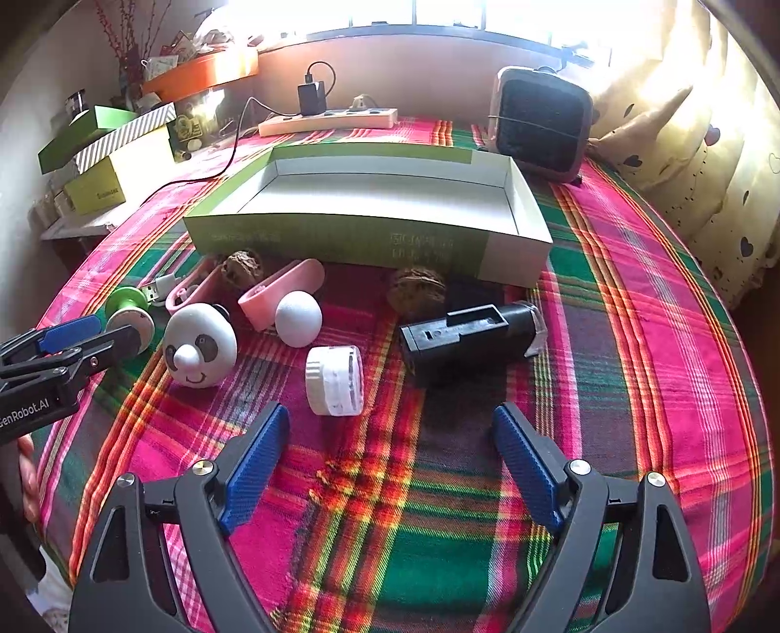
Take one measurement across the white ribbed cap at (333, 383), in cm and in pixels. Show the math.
Real span ≈ 2.7 cm
Endpoints: (332, 346), (335, 416)
Span in pixels = sqrt((335 - 332)^2 + (416 - 346)^2) = 70 px
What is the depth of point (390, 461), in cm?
10.8
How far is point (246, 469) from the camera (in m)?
0.073
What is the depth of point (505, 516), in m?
0.091
